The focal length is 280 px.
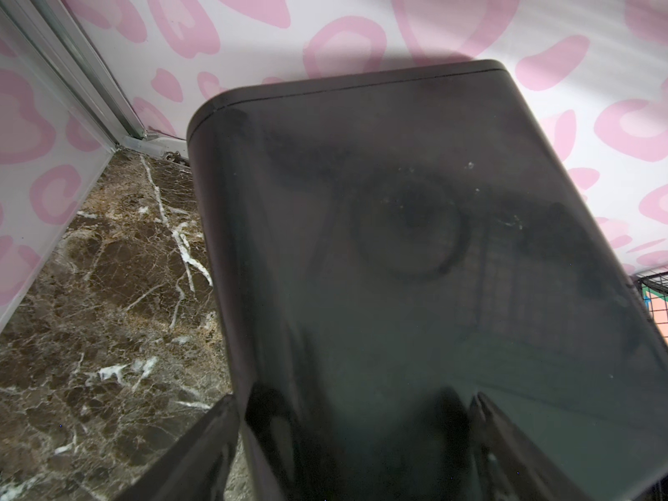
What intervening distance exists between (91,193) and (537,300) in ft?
1.215

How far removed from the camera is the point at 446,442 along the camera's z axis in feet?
0.265

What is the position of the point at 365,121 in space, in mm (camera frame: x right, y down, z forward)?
(15, -55, 127)

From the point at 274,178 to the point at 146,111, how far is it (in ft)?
1.006

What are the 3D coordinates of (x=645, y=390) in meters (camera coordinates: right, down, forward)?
(0.115, 0.048, 0.096)

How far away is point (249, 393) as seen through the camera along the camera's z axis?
0.085 metres

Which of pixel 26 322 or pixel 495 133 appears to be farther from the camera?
pixel 26 322

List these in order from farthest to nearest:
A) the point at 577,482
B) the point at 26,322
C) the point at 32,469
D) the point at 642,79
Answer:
the point at 26,322, the point at 32,469, the point at 642,79, the point at 577,482

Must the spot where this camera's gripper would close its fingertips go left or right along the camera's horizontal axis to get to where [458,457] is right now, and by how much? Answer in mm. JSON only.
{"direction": "right", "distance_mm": 30}

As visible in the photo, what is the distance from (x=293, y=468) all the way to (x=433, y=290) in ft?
0.222

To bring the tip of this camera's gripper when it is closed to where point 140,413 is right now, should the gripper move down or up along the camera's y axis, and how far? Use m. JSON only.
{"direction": "down", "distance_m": 0.071}

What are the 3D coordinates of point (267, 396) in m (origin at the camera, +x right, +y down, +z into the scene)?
(-0.019, 0.040, 0.084)

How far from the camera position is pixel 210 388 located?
24.4cm

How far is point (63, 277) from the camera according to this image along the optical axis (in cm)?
26.1

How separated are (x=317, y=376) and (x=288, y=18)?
23.4 cm

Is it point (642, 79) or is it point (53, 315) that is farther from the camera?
point (53, 315)

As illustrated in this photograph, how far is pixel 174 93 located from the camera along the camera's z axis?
0.305 m

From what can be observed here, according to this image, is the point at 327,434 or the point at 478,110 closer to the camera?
the point at 327,434

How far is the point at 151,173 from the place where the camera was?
300 mm

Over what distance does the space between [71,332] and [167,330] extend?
7.4 centimetres

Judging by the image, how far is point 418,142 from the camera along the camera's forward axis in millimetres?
128

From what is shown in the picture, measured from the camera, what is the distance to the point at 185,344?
0.252m

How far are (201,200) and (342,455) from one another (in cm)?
9.8

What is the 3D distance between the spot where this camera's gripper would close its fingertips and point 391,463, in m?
0.019

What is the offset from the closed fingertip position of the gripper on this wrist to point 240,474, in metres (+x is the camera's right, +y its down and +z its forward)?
(-0.080, 0.117, 0.134)

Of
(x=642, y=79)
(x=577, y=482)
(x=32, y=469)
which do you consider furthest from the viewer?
(x=32, y=469)

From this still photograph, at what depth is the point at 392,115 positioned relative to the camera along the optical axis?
13.1 centimetres
